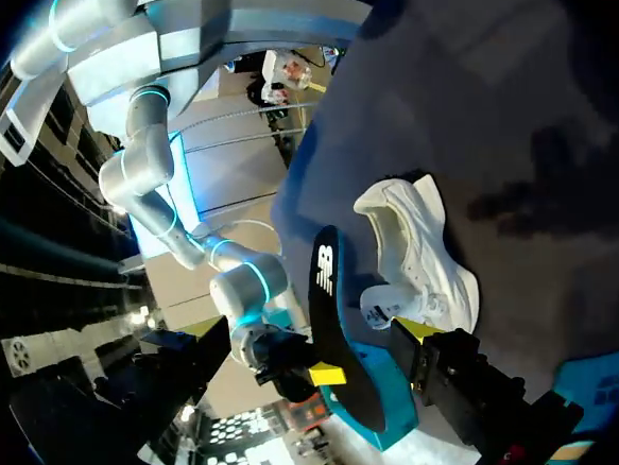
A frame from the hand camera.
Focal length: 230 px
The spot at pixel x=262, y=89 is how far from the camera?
Roughly 215.9 cm from the viewpoint.
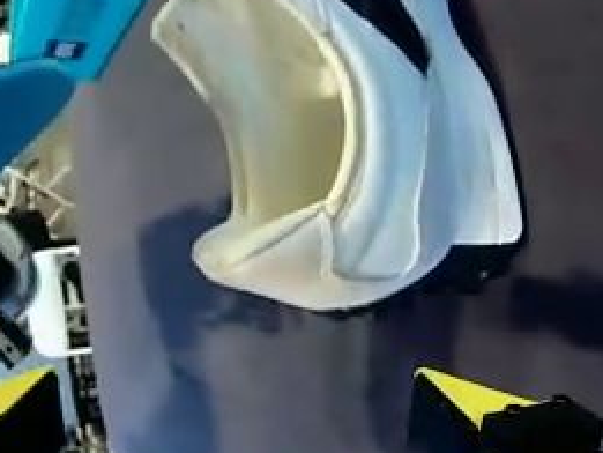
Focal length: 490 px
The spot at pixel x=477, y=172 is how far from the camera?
Roughly 18.4 cm from the viewpoint.
